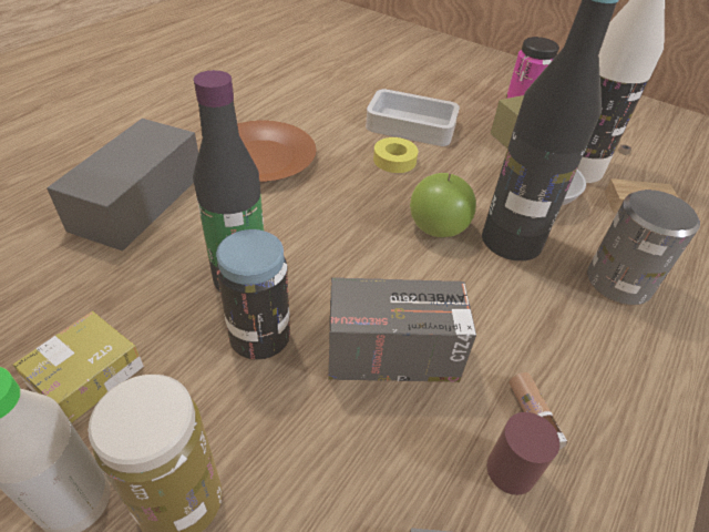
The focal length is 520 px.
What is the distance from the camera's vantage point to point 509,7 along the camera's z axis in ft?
3.302

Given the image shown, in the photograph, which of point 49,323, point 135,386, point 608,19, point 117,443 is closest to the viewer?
point 117,443

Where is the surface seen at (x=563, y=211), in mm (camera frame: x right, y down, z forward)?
(279, -73, 702)

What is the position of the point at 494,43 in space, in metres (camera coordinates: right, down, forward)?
(0.284, -0.450, 1.062)

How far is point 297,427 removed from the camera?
46.1 centimetres

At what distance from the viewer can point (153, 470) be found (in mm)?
309

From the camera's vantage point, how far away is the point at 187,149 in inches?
26.08

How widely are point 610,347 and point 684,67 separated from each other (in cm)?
62.6

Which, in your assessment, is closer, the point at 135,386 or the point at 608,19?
the point at 135,386

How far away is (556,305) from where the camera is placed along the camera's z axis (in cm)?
58.1

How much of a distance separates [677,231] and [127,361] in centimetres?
53.4

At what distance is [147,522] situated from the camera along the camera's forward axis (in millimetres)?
355

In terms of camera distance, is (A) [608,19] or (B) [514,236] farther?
(B) [514,236]

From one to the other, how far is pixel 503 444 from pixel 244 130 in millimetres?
573

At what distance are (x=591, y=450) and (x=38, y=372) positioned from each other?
48.3 cm

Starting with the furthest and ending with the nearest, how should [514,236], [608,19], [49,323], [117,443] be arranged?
[514,236] → [49,323] → [608,19] → [117,443]

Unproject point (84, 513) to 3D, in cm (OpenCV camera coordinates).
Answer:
(-19.7, 18.1, 38.3)

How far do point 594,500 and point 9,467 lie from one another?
425 millimetres

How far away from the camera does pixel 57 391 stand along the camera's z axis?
17.12 inches

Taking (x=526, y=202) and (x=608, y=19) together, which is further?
(x=526, y=202)

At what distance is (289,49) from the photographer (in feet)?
3.317

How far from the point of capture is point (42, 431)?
0.319 meters

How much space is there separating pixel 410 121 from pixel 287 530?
22.95 inches
